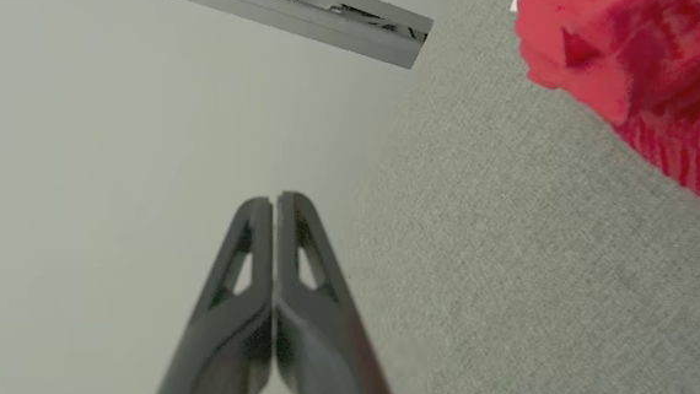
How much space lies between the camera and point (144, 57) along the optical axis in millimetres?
675

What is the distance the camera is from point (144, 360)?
95.1cm

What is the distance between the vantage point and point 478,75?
0.327 metres

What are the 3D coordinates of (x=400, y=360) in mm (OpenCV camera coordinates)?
(24, 82, 330)

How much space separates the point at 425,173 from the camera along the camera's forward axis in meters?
0.359

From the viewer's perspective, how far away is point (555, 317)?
9.03 inches

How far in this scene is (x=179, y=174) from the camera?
77.4 centimetres

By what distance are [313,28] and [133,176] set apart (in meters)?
0.304

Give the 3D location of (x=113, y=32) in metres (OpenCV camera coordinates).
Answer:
(-0.273, -0.188, 0.651)

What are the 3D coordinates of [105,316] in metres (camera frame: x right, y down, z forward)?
(-0.365, 0.178, 0.888)

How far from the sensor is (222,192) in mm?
798

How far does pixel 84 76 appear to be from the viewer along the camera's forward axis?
0.674m

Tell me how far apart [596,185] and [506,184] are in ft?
0.174

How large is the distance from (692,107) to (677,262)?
0.069 meters

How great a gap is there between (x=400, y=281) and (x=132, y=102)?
48.3 cm

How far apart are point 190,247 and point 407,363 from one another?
1.901 ft

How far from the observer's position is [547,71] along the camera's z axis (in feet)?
0.567
